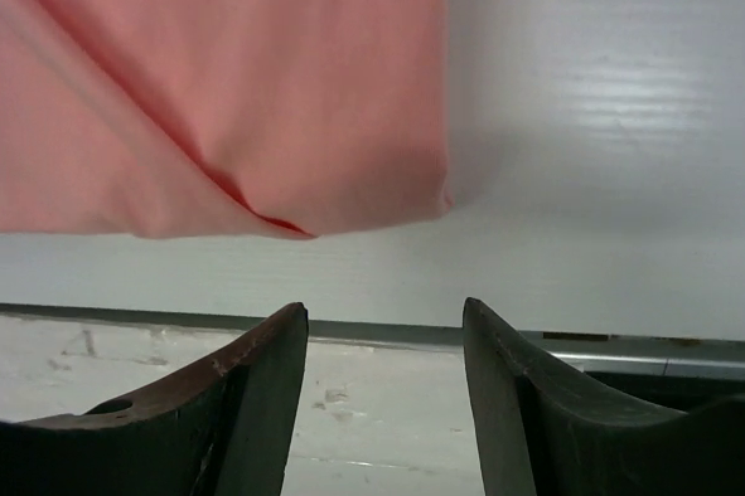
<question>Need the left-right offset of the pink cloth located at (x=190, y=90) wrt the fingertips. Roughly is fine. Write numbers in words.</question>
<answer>two inches left</answer>
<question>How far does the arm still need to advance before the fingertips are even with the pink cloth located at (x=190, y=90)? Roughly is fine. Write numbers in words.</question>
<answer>two inches</answer>
